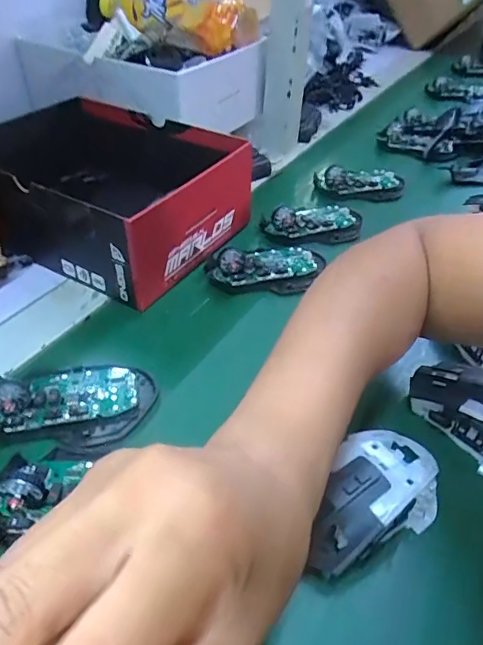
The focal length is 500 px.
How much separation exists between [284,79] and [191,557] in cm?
63.0

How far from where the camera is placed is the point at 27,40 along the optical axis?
0.59 m

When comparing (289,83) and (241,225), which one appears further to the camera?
(289,83)

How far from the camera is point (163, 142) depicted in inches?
21.85

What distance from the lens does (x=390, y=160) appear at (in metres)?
0.69

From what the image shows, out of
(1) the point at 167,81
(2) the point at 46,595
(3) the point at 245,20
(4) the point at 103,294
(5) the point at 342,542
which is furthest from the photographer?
(3) the point at 245,20

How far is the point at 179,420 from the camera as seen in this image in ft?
1.33

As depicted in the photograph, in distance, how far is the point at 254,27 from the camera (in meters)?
0.63

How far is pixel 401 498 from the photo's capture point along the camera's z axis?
0.27 m

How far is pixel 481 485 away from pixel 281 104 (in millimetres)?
518

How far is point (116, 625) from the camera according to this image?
0.10 m

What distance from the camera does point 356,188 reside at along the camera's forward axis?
0.61 m

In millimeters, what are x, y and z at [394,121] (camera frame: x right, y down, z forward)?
(225, -294, 746)

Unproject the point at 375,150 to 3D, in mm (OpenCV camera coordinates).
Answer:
(191, -244, 722)

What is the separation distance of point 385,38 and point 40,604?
4.109 feet

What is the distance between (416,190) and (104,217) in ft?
1.34

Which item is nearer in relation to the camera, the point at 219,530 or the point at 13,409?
the point at 219,530

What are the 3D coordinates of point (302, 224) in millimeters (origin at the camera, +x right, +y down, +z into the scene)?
(65, -104, 536)

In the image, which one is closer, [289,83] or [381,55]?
[289,83]

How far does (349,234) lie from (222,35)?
0.879ft

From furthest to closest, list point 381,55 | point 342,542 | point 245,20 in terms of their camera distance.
1. point 381,55
2. point 245,20
3. point 342,542

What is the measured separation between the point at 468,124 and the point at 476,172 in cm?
14.3

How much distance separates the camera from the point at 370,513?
26.8 centimetres
